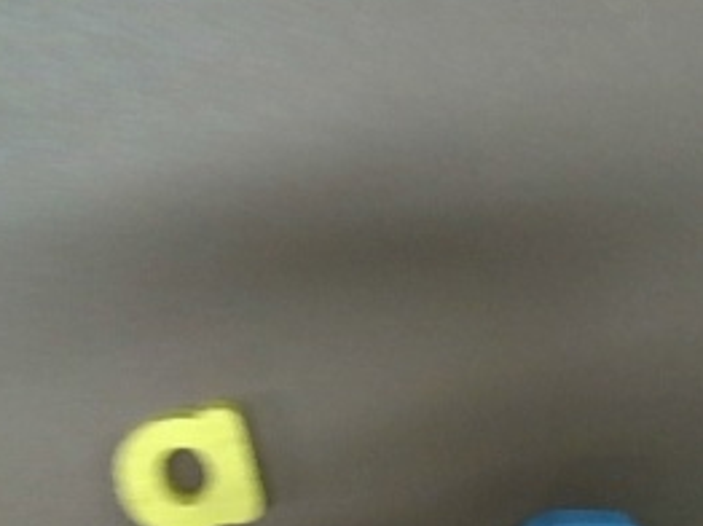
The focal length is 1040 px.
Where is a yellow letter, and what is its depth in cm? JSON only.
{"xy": [210, 433], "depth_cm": 20.3}
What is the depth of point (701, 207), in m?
0.207
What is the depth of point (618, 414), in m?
0.216
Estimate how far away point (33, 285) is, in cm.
20.1
